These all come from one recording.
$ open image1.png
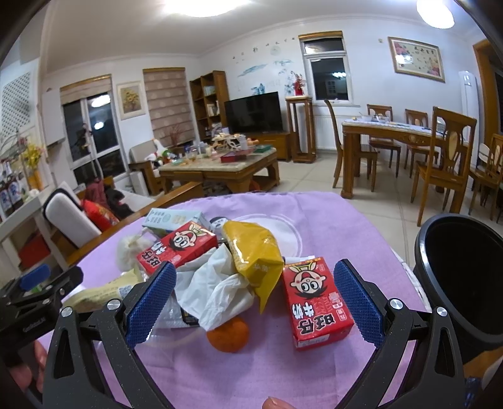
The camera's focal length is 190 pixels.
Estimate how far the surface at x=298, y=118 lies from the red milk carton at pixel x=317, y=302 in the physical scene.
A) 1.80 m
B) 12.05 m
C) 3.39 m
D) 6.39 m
C
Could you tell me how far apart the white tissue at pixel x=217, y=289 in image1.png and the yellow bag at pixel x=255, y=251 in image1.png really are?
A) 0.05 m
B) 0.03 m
A
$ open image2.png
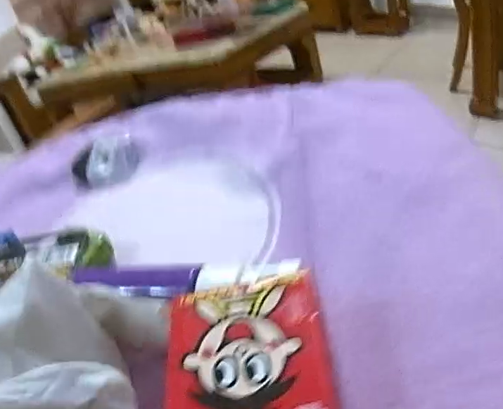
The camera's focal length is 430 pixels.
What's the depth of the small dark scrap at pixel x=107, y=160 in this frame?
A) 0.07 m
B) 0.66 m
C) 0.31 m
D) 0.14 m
C
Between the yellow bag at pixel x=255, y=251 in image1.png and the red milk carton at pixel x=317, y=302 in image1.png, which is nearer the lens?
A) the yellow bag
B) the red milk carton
B
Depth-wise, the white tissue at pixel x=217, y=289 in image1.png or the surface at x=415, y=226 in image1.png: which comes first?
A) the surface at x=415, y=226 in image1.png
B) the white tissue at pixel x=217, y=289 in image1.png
B
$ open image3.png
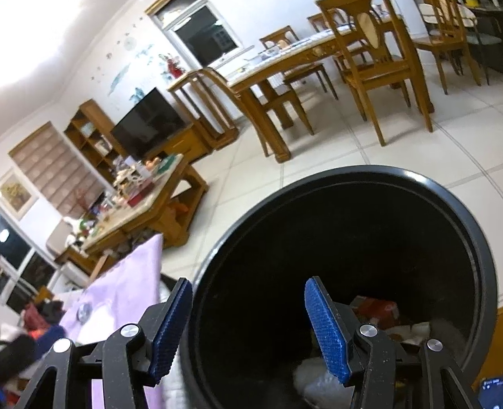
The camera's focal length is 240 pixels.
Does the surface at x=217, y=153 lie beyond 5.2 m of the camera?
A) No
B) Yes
A
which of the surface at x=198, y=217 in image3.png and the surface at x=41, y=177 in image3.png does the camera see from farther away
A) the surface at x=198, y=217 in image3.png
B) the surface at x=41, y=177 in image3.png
B
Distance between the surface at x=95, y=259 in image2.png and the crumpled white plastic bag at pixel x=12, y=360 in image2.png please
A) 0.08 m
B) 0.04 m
A
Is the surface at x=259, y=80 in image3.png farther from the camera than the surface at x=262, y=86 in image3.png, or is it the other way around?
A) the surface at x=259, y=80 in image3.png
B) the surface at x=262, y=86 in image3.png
B
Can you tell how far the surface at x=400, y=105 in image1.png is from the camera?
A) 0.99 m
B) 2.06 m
B
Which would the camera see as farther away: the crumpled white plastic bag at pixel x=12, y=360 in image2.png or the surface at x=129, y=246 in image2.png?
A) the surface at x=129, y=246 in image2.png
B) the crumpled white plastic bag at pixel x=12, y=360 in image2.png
A
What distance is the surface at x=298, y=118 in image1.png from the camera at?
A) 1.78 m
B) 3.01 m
B
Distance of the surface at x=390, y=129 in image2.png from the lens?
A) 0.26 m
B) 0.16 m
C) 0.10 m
A
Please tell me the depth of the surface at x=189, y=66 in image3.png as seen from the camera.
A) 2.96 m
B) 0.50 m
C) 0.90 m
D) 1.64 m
A
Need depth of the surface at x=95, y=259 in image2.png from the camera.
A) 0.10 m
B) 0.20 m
B
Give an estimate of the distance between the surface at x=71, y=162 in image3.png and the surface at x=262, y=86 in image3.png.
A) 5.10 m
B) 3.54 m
B
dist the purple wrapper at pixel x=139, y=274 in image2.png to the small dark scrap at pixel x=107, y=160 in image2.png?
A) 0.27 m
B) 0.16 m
B
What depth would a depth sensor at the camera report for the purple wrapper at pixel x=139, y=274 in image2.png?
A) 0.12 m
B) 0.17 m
B
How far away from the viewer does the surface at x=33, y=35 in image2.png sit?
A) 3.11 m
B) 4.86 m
A
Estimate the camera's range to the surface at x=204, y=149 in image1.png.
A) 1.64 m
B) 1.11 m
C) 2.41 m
C
